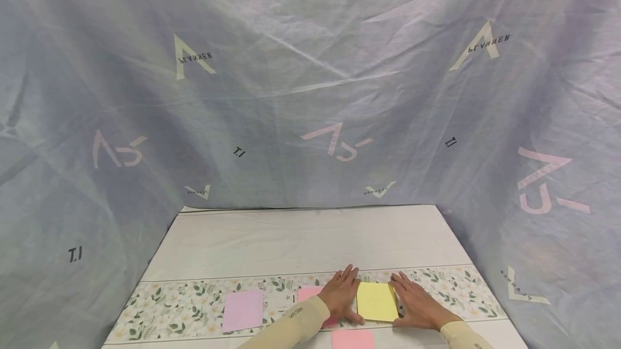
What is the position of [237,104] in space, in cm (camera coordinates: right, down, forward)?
(-17.2, -18.6, 54.9)

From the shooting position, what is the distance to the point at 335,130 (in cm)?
59.7

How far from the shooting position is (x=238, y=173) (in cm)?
73.6

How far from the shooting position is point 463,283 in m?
0.663

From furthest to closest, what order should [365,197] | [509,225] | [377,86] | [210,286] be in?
1. [365,197]
2. [210,286]
3. [509,225]
4. [377,86]

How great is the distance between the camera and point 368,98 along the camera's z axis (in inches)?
21.09

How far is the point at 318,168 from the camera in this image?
0.702 m

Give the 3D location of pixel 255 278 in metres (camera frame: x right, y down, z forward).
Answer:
(-0.160, 0.345, 0.682)

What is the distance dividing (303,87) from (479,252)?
748 millimetres

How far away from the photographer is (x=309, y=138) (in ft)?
2.017

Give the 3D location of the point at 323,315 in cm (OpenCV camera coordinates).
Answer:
(2.9, 34.2, 50.0)

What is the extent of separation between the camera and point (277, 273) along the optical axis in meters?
0.695

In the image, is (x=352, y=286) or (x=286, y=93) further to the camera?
(x=352, y=286)

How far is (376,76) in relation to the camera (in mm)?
501

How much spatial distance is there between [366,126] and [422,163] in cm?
27.9

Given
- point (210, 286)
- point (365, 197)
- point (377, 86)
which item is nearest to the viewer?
point (377, 86)

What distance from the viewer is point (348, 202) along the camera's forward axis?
847mm

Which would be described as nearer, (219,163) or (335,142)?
(335,142)

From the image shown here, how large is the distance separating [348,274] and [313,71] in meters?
0.578

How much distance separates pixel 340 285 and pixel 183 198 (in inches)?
25.14

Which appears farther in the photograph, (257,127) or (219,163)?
(219,163)

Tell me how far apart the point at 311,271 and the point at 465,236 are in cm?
53.7

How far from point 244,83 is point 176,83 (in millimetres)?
163
